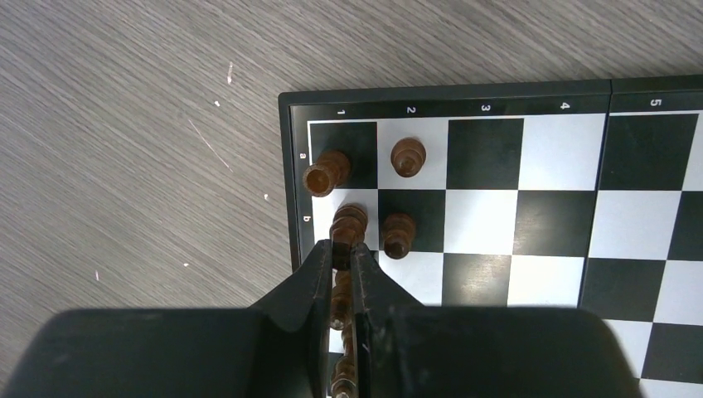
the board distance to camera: 0.16 metres
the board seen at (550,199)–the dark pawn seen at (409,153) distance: 0.07 metres
